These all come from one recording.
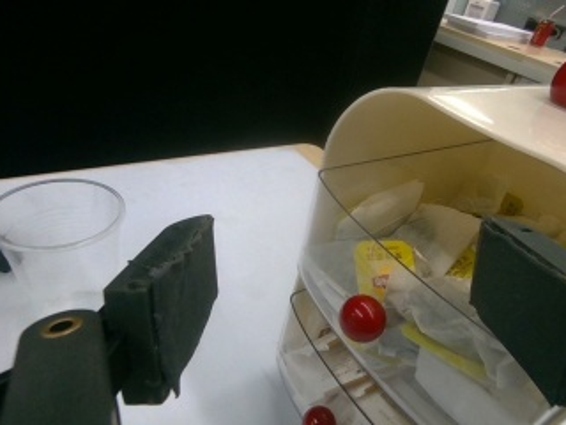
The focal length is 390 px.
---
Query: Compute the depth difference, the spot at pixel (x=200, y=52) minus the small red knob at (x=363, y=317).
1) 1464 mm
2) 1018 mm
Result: 2
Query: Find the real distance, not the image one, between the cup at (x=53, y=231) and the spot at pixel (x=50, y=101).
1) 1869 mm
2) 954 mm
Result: 2
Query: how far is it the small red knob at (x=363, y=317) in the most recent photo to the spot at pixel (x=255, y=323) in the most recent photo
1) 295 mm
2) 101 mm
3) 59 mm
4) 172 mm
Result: 4
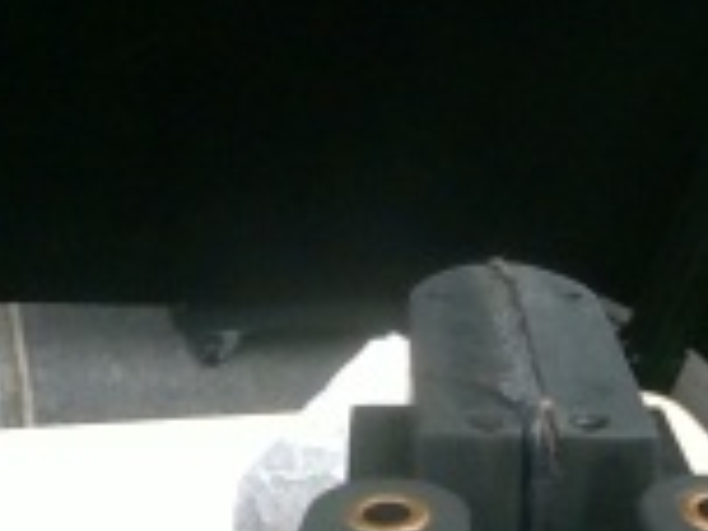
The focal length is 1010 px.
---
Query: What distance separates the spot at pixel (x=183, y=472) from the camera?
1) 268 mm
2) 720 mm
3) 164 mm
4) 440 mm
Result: 4
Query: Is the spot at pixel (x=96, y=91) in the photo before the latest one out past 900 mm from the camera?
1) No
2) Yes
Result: 2
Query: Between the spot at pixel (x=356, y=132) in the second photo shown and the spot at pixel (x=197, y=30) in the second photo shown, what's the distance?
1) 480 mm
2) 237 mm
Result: 2
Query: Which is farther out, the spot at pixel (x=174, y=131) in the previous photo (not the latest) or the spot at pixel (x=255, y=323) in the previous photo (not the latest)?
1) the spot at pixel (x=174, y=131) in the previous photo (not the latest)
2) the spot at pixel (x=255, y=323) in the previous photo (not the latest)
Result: 1
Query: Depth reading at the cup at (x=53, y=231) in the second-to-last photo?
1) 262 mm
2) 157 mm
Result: 1
